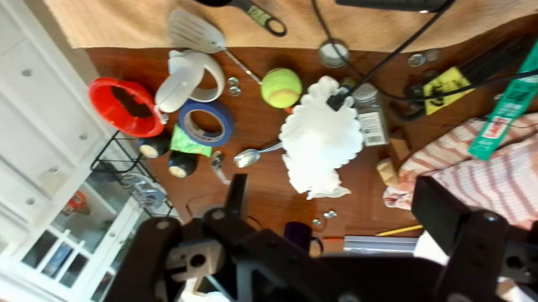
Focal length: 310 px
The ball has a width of 6 cm.
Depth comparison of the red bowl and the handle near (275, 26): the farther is the red bowl.
